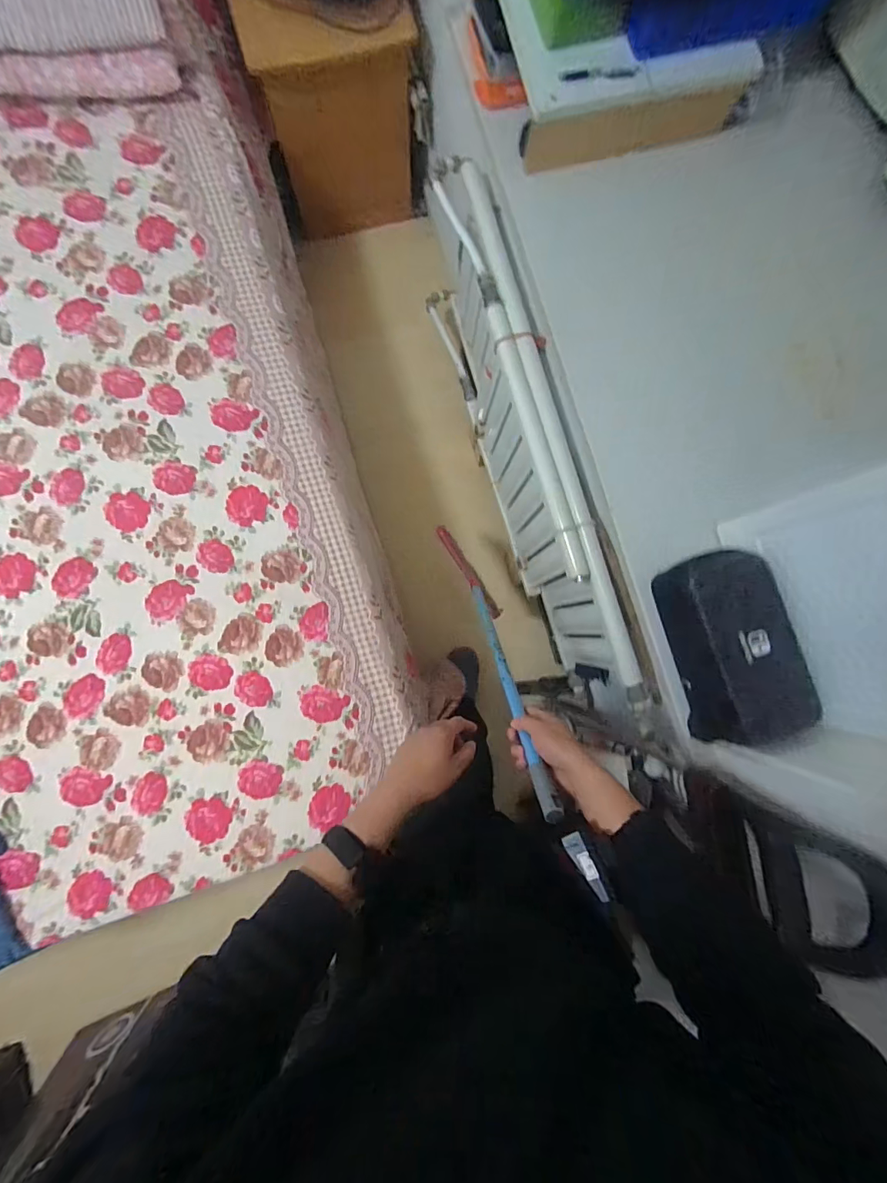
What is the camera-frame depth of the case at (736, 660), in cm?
74.9
